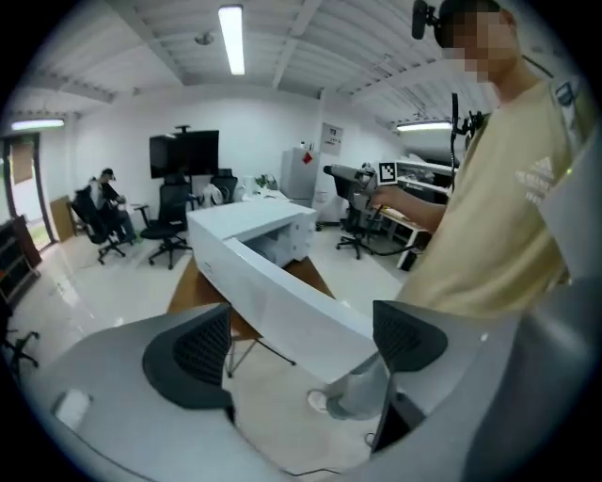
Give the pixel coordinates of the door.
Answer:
[281, 292]

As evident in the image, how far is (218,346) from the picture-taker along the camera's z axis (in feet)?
0.193
